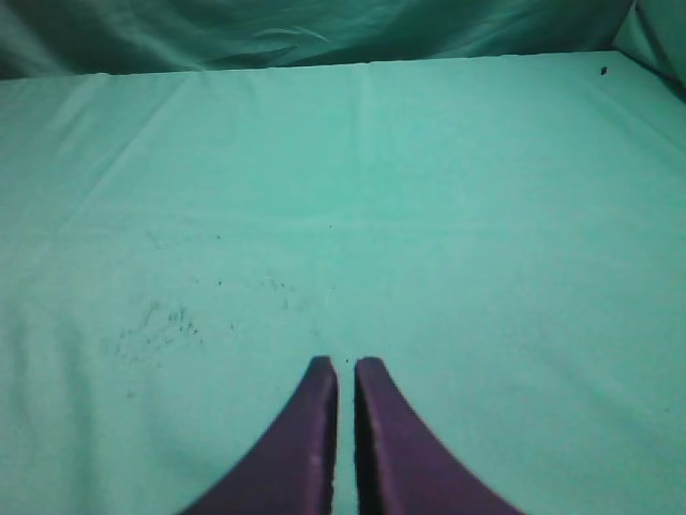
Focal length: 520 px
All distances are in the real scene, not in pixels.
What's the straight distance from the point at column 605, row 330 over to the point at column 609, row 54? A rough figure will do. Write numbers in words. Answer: forty-four centimetres
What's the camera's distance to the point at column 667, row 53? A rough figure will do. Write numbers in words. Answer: fifty-three centimetres
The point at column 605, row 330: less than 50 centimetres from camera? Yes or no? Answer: yes
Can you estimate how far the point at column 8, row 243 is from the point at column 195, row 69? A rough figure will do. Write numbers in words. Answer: thirty-nine centimetres
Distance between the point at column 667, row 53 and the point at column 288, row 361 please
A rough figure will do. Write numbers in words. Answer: fifty centimetres
